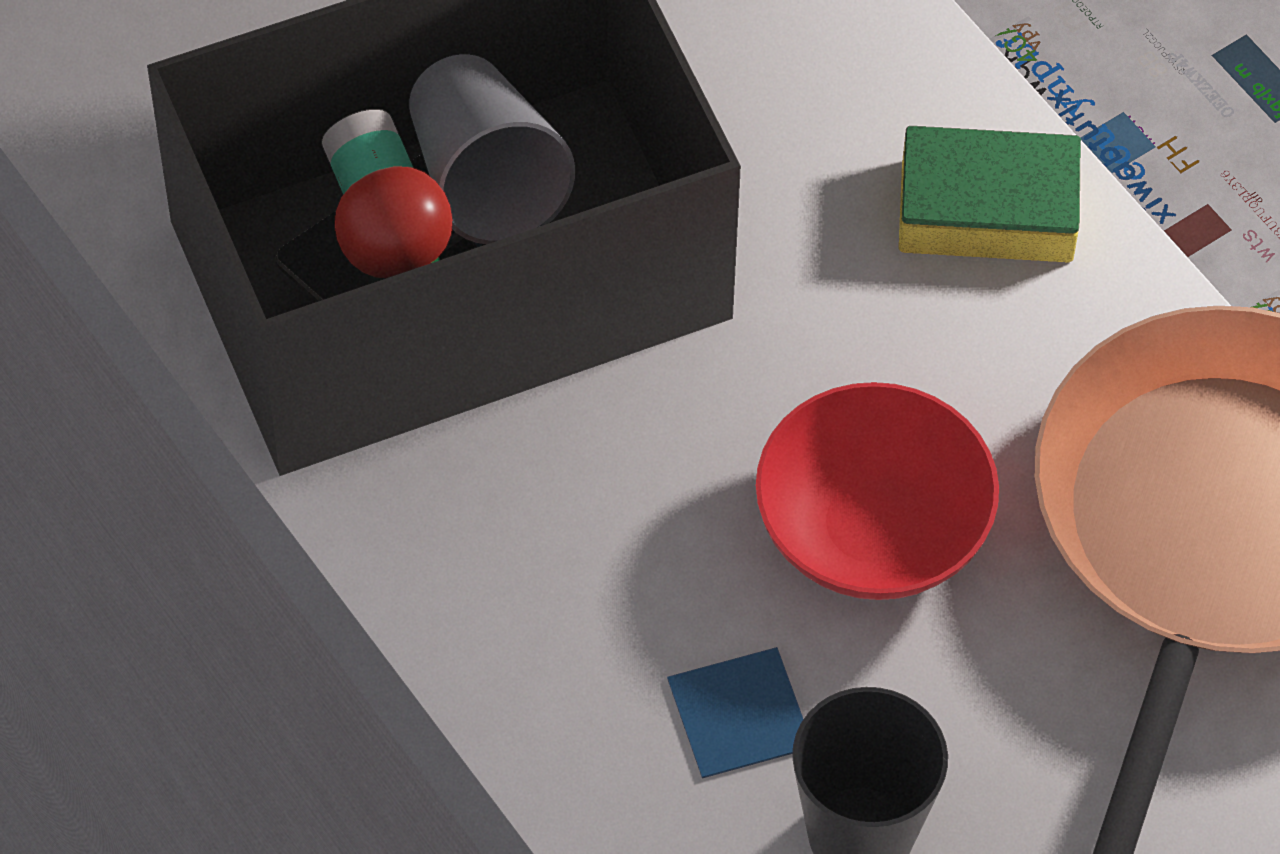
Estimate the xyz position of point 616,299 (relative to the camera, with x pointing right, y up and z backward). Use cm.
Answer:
(-1.4, 7.7, -262.8)

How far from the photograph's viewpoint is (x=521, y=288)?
8.444 ft

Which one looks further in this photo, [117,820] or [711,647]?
[117,820]

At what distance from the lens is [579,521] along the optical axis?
262.9cm

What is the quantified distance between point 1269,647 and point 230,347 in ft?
2.151

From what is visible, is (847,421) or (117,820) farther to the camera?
(117,820)

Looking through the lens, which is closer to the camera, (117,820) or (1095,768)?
(1095,768)

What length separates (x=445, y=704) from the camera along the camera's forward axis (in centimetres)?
256.5

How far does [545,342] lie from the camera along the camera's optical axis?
263.7 cm

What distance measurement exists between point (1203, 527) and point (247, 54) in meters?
0.644

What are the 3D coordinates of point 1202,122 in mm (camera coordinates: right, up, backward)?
(499, 270, -3855)

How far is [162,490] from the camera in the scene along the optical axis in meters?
2.212

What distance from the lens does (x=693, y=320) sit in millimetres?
2686

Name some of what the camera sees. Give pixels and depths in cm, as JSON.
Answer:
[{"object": "cup", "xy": [489, 150], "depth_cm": 267.9}, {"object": "sponge", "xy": [990, 193], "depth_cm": 270.5}]

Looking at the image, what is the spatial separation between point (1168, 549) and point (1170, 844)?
0.194 m

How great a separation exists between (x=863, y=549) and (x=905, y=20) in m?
0.397

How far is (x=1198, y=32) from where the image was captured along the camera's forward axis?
3.905 m

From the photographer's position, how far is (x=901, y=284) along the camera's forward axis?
2717 mm
